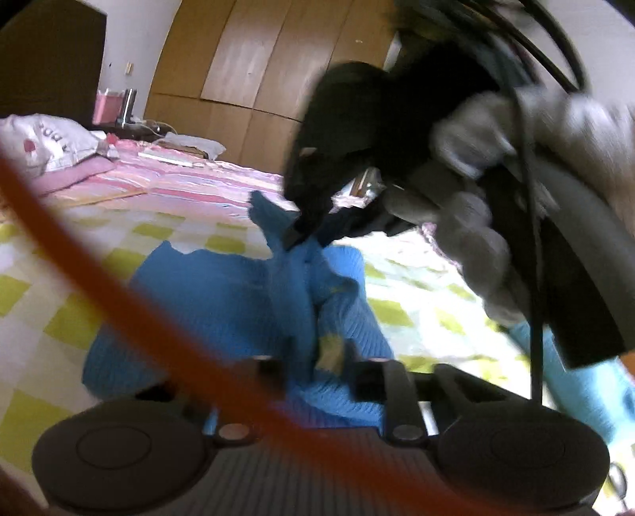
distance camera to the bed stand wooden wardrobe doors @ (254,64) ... 168.5 cm
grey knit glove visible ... YES
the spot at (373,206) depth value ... 19.1 cm
